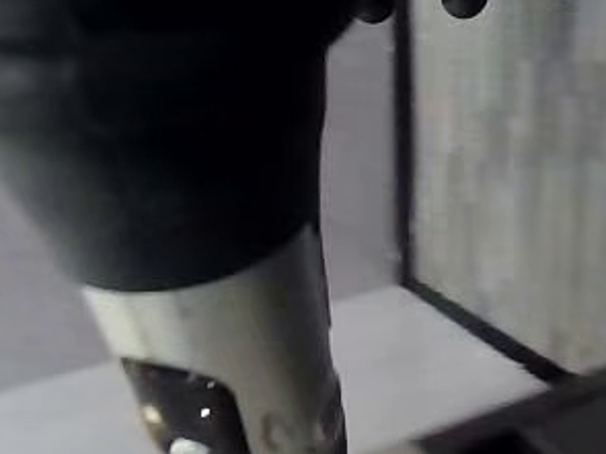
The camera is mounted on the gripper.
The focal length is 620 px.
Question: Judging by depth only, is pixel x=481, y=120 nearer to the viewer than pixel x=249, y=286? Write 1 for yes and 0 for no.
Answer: 0

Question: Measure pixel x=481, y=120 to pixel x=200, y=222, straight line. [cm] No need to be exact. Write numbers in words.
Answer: One hundred one centimetres

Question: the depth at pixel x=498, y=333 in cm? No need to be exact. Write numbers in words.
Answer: One hundred eleven centimetres

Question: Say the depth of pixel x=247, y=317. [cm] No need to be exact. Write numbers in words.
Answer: Seven centimetres

